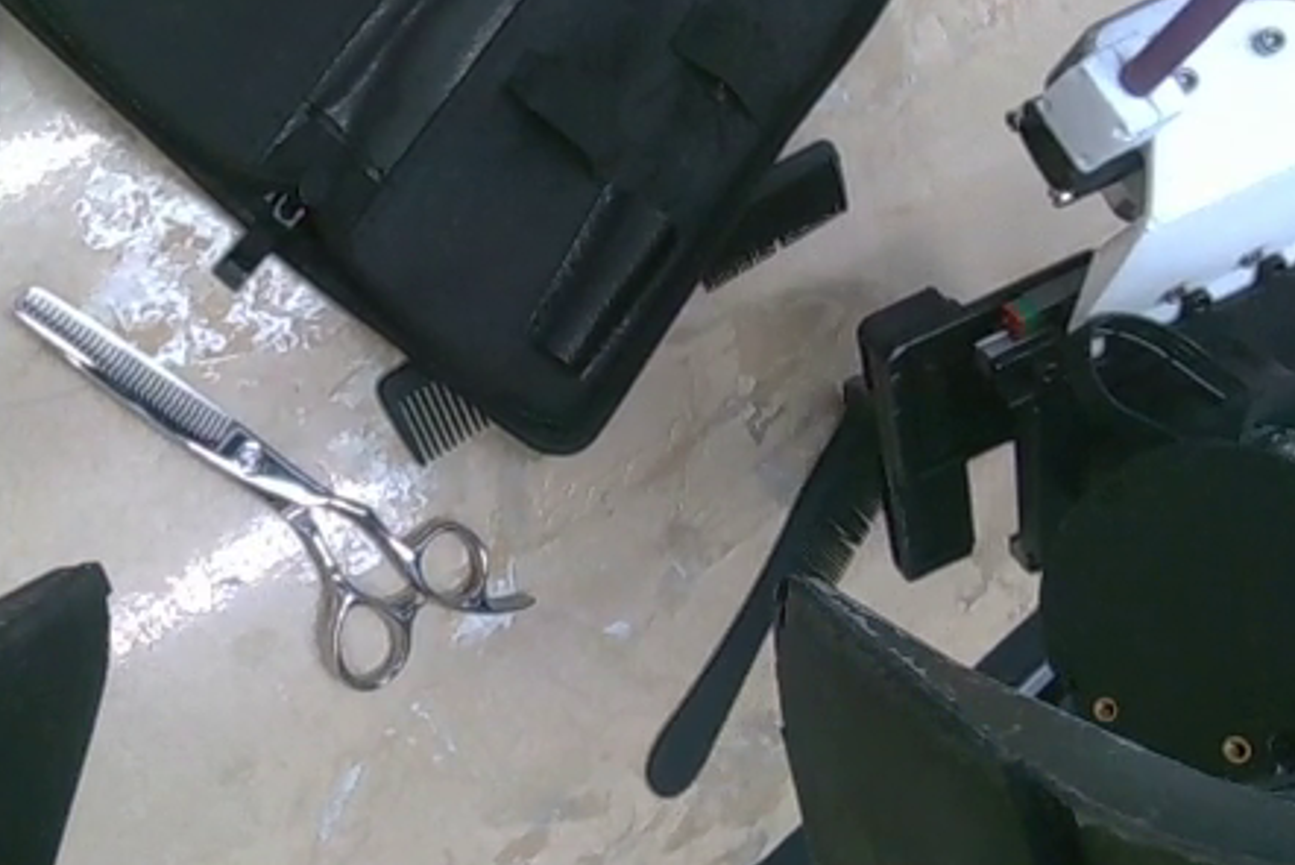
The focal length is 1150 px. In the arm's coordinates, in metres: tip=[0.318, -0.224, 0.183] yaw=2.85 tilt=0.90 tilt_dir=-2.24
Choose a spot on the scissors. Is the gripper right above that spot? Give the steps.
Scissors: pixel (262, 476)
Where the gripper would land: (185, 478)
Gap right in the image ≈ 0.020 m
Gap up in the image ≈ 0.001 m
Image right, in the arm's axes = (cos(yaw), sin(yaw)) = (cos(2.85), sin(2.85)) = (-0.958, 0.287)
Image up, in the arm's axes = (-sin(yaw), cos(yaw)) = (-0.287, -0.958)
Move = gap right × image right + gap up × image up = 0.020 × (-0.958, 0.287) + 0.001 × (-0.287, -0.958) = (-0.019, 0.005) m
Target = tip + move = (0.318, -0.224) + (-0.019, 0.005) = (0.299, -0.219) m
Distance to move = √((-0.019)² + 0.005²) = 0.01965 m
Lined up (within 0.02 m)? 0.01965 < 0.02, so yes
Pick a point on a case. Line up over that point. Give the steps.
Case: pixel (423, 13)
Where the gripper would land: (185, 478)
Gap right in the image ≈ 0.059 m
Gap up in the image ≈ 0.125 m
Image right, in the arm's axes = (cos(yaw), sin(yaw)) = (cos(2.85), sin(2.85)) = (-0.958, 0.287)
Image up, in the arm's axes = (-sin(yaw), cos(yaw)) = (-0.287, -0.958)
Move = gap right × image right + gap up × image up = 0.059 × (-0.958, 0.287) + 0.125 × (-0.287, -0.958) = (-0.092, -0.103) m
Target = tip + move = (0.318, -0.224) + (-0.092, -0.103) = (0.226, -0.327) m
Distance to move = √((-0.092)² + (-0.103)²) = 0.138 m
Already lined up (within 0.02 m)? 0.138 ≥ 0.02, so no
